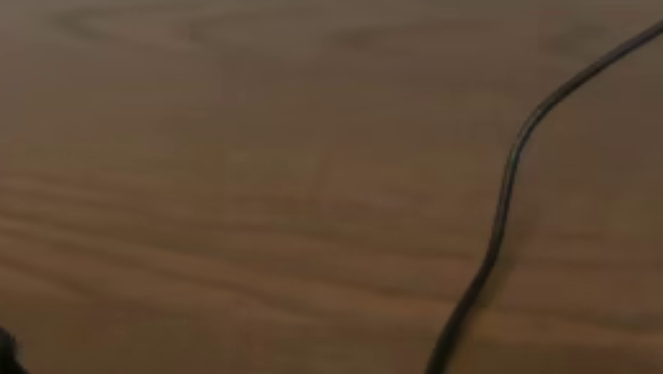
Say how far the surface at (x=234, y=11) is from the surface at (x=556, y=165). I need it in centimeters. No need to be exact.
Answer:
A string stretched from the surface at (x=234, y=11) to the surface at (x=556, y=165) would measure 27 cm.
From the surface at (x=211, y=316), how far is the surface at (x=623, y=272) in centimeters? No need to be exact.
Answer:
The direct distance between the surface at (x=211, y=316) and the surface at (x=623, y=272) works out to 17 cm.
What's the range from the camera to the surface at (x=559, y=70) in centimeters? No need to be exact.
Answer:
The depth of the surface at (x=559, y=70) is 48 cm.
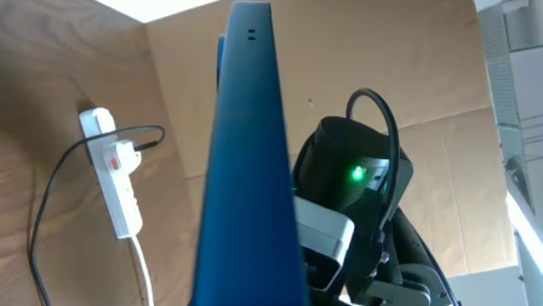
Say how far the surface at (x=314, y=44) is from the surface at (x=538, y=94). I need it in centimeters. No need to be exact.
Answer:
A string stretched from the surface at (x=314, y=44) to the surface at (x=538, y=94) would measure 244 cm.
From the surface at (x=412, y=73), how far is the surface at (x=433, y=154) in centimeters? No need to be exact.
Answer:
The direct distance between the surface at (x=412, y=73) and the surface at (x=433, y=154) works out to 20 cm.
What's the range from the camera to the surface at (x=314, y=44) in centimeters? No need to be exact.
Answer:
The depth of the surface at (x=314, y=44) is 93 cm.
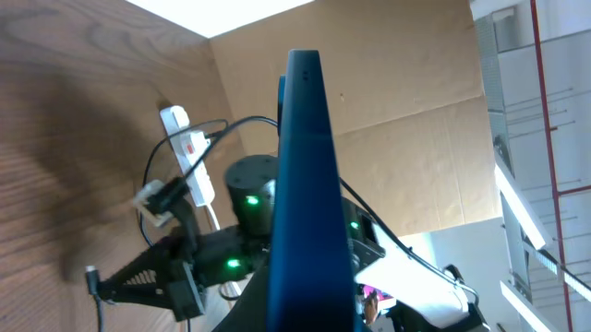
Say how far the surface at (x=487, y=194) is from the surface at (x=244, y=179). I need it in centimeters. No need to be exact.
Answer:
A string stretched from the surface at (x=487, y=194) to the surface at (x=244, y=179) would measure 94 cm.
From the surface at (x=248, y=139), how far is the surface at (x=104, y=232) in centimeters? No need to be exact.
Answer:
The direct distance between the surface at (x=248, y=139) and the surface at (x=104, y=232) works out to 66 cm.
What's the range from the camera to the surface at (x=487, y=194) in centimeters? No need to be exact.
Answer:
The depth of the surface at (x=487, y=194) is 95 cm.
